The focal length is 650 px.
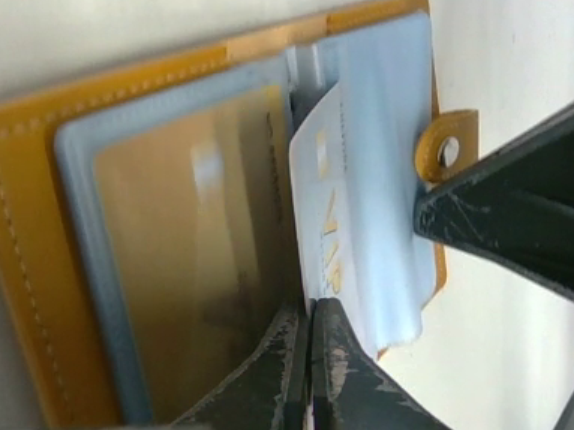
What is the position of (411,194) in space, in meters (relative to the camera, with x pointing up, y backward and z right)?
(0.006, -0.198, 0.038)

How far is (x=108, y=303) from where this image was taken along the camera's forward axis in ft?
0.351

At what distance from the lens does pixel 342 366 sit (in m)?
0.099

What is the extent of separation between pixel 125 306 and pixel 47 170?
2.6 centimetres

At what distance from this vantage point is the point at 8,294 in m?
0.099

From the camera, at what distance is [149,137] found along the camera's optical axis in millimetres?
113

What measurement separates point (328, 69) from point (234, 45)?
0.030 meters

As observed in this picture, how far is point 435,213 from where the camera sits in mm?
198

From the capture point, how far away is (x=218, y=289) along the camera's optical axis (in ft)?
0.423

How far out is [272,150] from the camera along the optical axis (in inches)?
5.62

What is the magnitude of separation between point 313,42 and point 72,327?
0.292ft

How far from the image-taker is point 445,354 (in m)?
0.255

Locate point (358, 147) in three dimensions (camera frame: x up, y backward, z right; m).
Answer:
(0.018, -0.169, 0.019)

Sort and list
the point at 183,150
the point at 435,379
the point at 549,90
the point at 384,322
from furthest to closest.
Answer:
the point at 549,90 → the point at 435,379 → the point at 384,322 → the point at 183,150

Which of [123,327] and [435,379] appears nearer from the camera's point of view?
[123,327]

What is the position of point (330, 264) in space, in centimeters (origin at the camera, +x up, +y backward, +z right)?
(-1.2, -15.5, 1.1)

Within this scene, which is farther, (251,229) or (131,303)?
(251,229)

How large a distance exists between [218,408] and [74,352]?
0.033 meters

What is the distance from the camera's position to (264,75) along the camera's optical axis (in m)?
0.142

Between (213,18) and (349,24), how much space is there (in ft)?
0.164

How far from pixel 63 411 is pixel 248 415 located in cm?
4.0

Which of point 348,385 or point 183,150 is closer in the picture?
point 348,385

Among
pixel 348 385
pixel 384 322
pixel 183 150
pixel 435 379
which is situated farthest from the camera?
pixel 435 379
